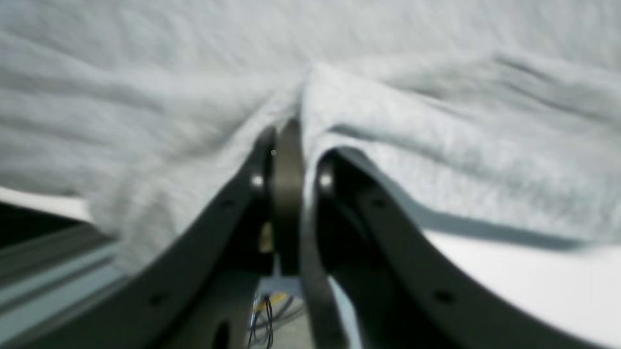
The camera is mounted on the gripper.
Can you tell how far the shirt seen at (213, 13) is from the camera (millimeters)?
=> 154 mm
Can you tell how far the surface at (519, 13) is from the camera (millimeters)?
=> 141 mm
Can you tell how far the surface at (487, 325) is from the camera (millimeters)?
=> 52 mm
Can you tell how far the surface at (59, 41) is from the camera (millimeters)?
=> 160 mm
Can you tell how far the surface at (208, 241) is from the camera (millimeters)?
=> 72 mm
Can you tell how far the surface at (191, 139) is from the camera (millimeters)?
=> 152 mm
